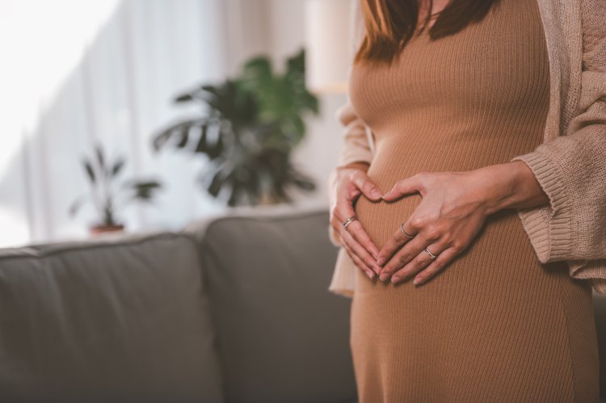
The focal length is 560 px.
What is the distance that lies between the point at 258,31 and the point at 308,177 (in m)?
1.16

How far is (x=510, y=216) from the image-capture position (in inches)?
29.8

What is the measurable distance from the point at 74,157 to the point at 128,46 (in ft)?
2.35

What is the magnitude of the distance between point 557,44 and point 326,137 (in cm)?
275

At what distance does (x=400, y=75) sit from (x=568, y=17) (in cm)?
24

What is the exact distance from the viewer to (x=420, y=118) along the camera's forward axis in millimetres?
840

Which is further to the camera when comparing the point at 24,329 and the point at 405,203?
the point at 24,329

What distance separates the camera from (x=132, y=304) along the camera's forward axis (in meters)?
1.16

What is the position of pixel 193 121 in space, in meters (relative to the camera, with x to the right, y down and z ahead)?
(-0.56, -0.41, 2.86)

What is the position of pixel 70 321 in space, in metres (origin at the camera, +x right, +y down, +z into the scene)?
(-0.45, 0.23, 1.08)

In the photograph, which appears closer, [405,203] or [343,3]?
[405,203]

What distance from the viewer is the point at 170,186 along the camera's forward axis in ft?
11.1

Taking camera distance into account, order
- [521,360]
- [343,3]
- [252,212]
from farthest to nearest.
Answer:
1. [343,3]
2. [252,212]
3. [521,360]

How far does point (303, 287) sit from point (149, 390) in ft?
1.38

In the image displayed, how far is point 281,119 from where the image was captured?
318 cm

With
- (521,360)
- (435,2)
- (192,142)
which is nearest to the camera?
(521,360)

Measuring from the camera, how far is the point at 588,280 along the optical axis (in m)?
0.79

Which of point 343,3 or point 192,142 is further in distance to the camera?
point 192,142

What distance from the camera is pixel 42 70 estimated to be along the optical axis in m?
2.92

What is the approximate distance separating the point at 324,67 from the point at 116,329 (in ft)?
5.02

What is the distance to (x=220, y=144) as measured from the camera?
2889mm

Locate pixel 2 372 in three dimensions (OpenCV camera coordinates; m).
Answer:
(-0.52, 0.30, 0.97)

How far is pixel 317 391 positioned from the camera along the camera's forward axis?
1.31 metres
